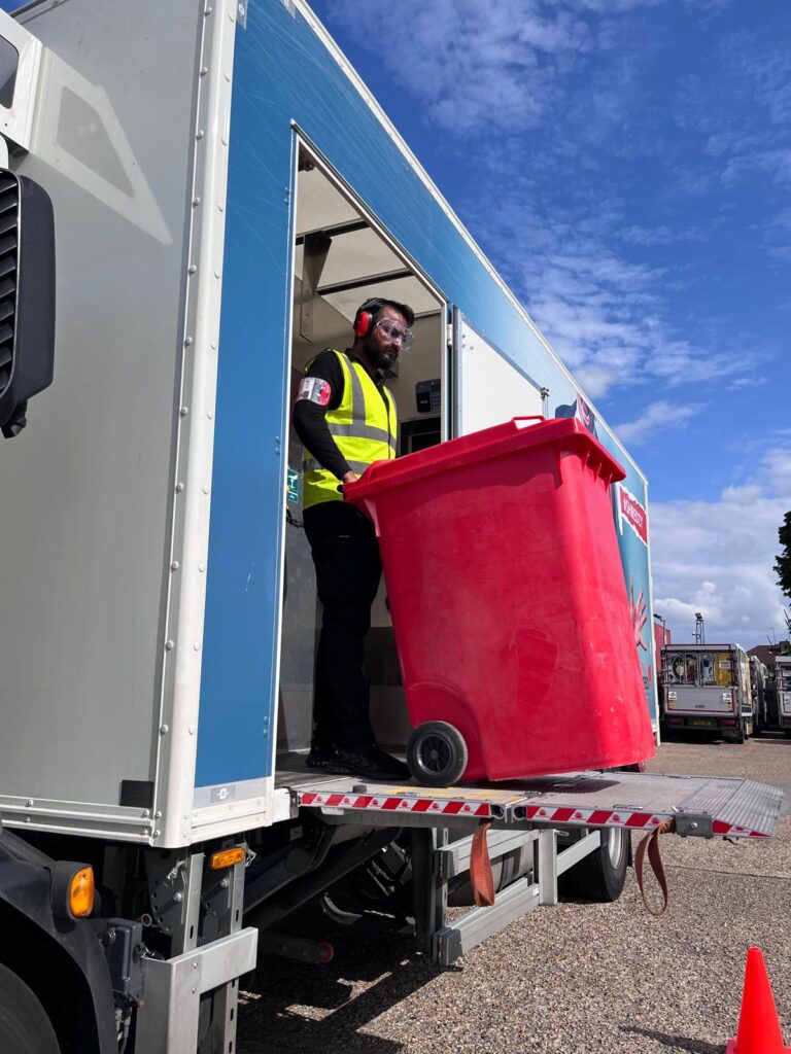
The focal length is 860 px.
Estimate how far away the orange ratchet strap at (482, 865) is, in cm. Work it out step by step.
Edges: (480, 825), (487, 907)
Actual size: about 20.7 cm
Size in the image = sqrt((487 - 480)^2 + (907 - 825)^2) = 82 px
Depth = focal length * actual size / size in the image = 860 * 20.7 / 82 = 217.1 cm
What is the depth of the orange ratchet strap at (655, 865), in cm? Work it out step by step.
Edges: (660, 822), (658, 917)
Actual size: about 23.1 cm
Size in the image = sqrt((660 - 658)^2 + (917 - 822)^2) = 95 px
Depth = focal length * actual size / size in the image = 860 * 23.1 / 95 = 209.1 cm
